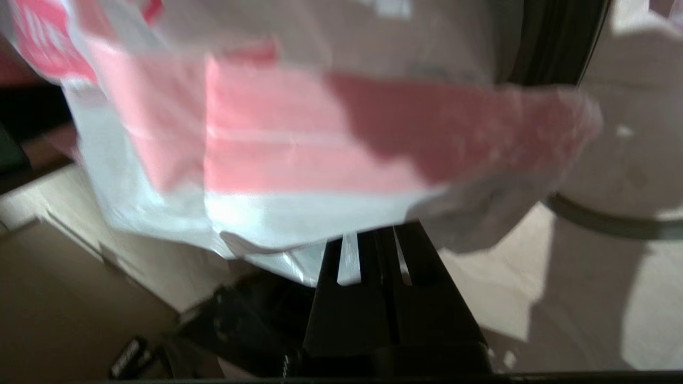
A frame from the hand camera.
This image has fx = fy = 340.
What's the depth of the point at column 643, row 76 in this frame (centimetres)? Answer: 28.2 cm
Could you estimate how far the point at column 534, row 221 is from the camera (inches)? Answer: 15.3 in
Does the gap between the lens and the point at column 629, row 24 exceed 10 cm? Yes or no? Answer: Yes
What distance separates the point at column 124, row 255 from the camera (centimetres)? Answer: 102.1 cm
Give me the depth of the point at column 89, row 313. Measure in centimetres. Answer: 103.2 cm
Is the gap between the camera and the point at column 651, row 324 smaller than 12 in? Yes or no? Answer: No
